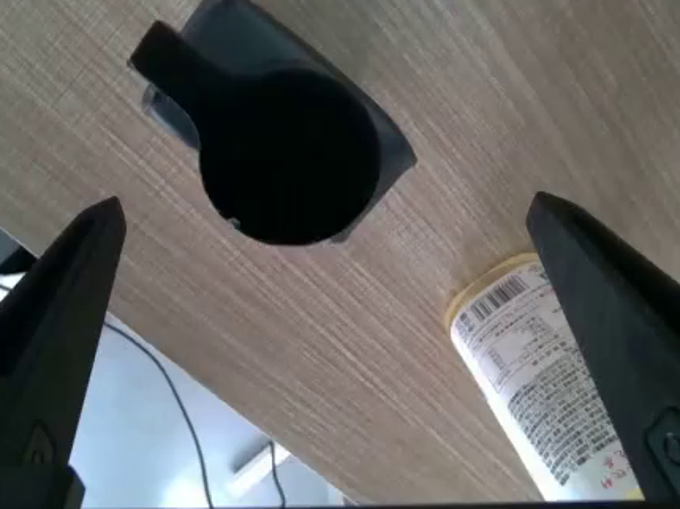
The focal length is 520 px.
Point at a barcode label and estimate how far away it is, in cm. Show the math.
Pixel: (511, 286)
Endpoints: (474, 313), (520, 280)
Span in pixels = √((520 - 474)² + (313 - 280)²) = 57 px
Physical span ≈ 2.6 cm
Depth = focal length · physical span / span in pixels = 520 · 2.6 / 57 = 23.7 cm
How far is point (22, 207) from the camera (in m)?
0.227
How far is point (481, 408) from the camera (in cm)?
28.2
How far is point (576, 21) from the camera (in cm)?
21.2
